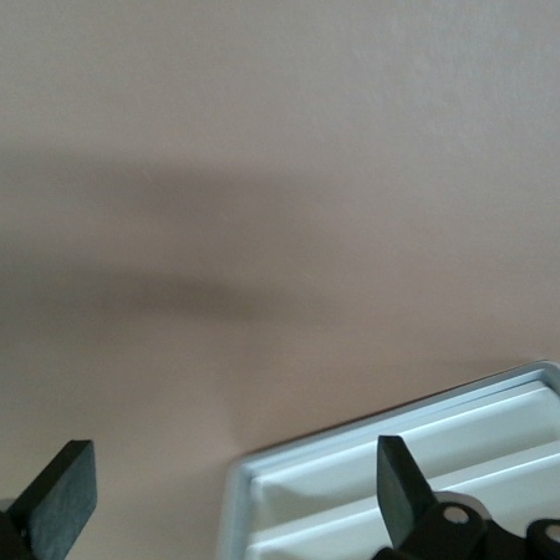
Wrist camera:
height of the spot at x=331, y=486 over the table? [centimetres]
It's 2.5 centimeters up.

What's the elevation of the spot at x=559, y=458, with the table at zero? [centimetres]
Its height is 9.1 centimeters.

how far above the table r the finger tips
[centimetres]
The tips are 21.8 centimeters up.

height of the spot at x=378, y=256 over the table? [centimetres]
Its height is 0.0 centimeters.

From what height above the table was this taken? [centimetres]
It's 35.2 centimeters up.

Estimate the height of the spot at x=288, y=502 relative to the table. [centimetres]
Its height is 3.1 centimeters.

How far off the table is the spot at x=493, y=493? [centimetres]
It's 9.3 centimeters up.

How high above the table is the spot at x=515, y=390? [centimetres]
Its height is 1.8 centimeters.

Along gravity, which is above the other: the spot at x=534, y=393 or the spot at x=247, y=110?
It's the spot at x=534, y=393.

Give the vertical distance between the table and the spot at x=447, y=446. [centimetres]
Its height is 2.7 centimeters.

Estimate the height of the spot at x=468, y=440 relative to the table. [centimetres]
It's 2.8 centimeters up.

